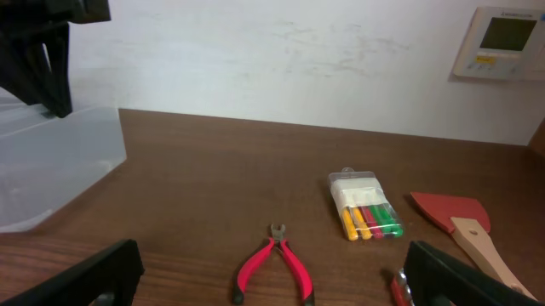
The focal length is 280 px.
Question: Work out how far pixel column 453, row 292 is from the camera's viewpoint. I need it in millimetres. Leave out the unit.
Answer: 70

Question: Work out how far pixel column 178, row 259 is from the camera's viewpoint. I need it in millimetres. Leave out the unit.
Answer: 289

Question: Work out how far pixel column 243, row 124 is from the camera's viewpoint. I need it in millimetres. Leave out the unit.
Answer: 606

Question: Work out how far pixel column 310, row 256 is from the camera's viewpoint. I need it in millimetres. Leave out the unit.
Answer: 307

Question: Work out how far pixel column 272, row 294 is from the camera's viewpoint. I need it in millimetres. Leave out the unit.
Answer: 264

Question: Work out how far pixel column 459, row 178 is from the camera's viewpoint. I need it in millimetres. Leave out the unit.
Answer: 482

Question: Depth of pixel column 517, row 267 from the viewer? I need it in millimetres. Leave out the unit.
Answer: 316

